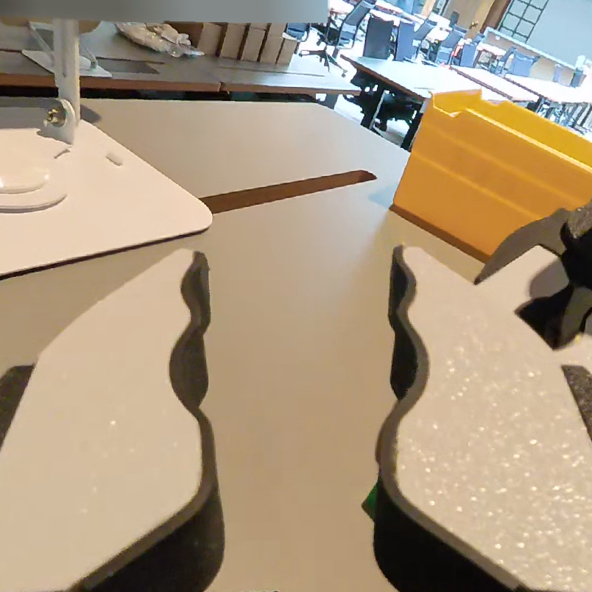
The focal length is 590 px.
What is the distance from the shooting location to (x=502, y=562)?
0.213 feet

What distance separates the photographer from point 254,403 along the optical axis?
0.255 m

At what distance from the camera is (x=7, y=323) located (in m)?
0.243

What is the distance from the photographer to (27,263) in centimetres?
27.5

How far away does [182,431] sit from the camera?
0.267 feet

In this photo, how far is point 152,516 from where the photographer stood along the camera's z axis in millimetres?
69

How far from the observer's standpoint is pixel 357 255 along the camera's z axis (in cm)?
42.5

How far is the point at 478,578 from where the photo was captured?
0.064 meters
